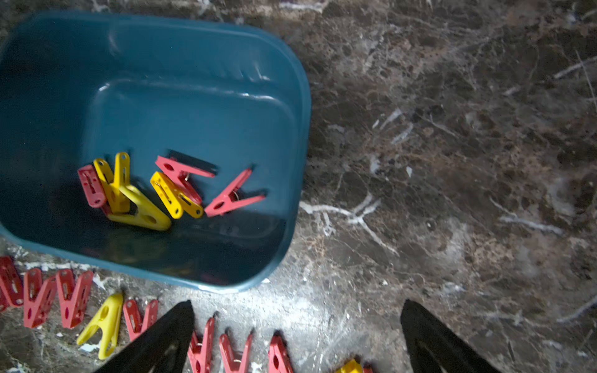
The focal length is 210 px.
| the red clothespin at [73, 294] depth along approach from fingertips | 8.2 centimetres |
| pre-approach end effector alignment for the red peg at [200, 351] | Left by 9.3 centimetres, then down by 13.2 centimetres |
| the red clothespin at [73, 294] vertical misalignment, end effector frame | Down by 9.5 centimetres |
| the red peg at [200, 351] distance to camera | 20.3 centimetres |
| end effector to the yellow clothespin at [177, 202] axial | 9.5 centimetres |
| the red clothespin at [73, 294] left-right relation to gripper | Left |
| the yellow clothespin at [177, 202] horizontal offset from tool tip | Left by 10.4 centimetres |
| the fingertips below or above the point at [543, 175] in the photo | Below |
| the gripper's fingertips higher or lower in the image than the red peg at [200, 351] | Higher |
